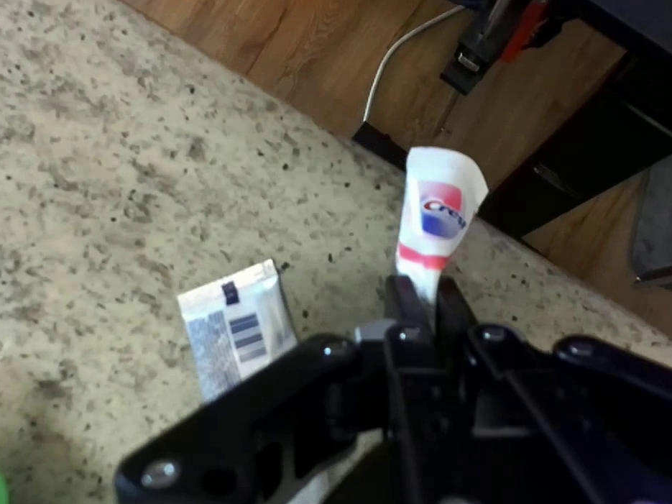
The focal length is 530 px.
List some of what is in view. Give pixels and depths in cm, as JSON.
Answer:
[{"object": "tube", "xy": [438, 210], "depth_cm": 17.3}, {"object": "counter", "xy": [74, 173], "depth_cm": 19.9}]

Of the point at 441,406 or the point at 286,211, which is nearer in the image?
the point at 441,406

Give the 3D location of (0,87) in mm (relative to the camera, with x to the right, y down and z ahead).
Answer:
(-131, -64, 204)

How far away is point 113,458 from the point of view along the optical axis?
7.25 inches

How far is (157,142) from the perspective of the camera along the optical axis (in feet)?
0.66

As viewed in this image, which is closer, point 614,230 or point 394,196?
point 394,196

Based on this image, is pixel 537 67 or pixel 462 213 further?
pixel 537 67

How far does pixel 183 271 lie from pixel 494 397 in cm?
12.3

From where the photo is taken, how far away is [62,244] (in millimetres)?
195

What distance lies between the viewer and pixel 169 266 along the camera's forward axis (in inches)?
7.62

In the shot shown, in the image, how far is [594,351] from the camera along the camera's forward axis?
0.12m

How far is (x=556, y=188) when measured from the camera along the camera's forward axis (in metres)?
0.59

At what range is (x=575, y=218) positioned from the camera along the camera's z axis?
1044 millimetres

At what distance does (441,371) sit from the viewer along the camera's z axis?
0.11 metres

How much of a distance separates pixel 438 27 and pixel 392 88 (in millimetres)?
160

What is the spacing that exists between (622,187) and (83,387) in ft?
3.63

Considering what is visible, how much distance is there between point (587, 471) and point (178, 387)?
0.14 m

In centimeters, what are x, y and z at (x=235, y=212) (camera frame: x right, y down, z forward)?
(-3.8, -1.5, 19.6)
